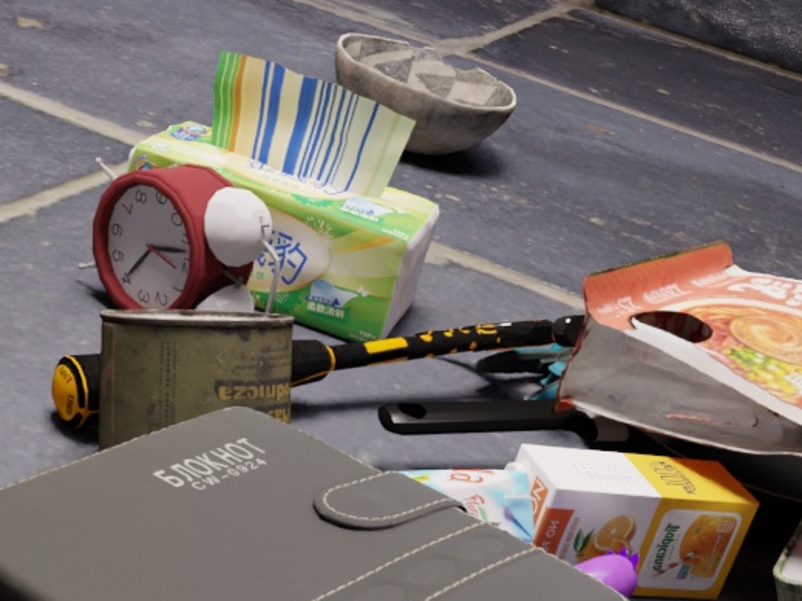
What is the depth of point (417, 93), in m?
1.304
